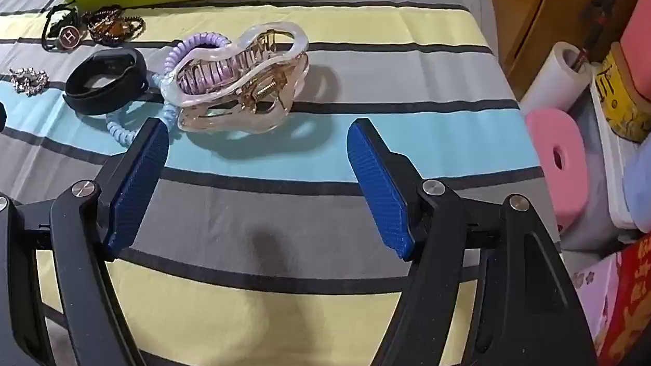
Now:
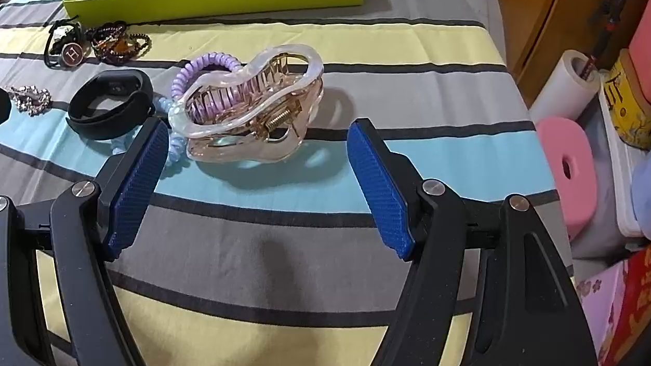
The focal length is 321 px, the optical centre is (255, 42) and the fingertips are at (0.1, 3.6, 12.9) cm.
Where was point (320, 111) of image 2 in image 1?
[306, 86]
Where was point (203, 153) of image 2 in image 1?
[193, 124]
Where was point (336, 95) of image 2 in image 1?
[322, 72]
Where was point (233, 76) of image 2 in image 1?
[222, 50]
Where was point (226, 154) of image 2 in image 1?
[215, 125]
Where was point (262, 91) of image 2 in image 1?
[250, 66]
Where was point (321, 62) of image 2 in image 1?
[306, 38]
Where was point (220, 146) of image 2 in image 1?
[209, 116]
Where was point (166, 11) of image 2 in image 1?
out of view
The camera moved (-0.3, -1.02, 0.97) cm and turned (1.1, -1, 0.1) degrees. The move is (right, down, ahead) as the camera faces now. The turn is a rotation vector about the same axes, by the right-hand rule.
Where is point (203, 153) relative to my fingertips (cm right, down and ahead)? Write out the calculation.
In image 1: (193, 124)
Lens distortion: too large to triangulate
Depth by eye ≈ 15.6 cm
Right of the camera ≈ -2.7 cm
Down from the camera ≈ 5.7 cm
Offset = (right, down, depth) − fingertips = (-2.7, 5.7, 15.6) − (0.1, 3.6, 12.9) = (-2.8, 2.1, 2.7) cm
Between the fingers? no
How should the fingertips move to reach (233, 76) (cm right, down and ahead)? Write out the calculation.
In image 1: (222, 50)
Lens distortion: small
Corrected for the turn = (222, 50) rotated by (-1.1, 1, -0.1) degrees = (228, 56)
Shift in y = 56 − 76 = -20 px
Pixels from centre = 56 − 42 = 14 px
Depth = (focal length × move down − pixels from centre × move ahead) / shift = (321 × (-1.02) − 14 × 0.97) / (-20) = (-327.42 − 13.58) / (-20) = -341 / (-20) = 17.1 cm
Right of the camera = (x − centre x) × depth / focal length = (233 − 255) × 17.1 / 321 = -1.2 cm
Down from the camera = (y − centre y) × depth / focal length = (76 − 42) × 17.1 / 321 = 1.8 cm
Offset = (right, down, depth) − fingertips = (-1.2, 1.8, 17.1) − (0.1, 3.6, 12.9) = (-1.3, -1.8, 4.2) cm
Between the fingers? no
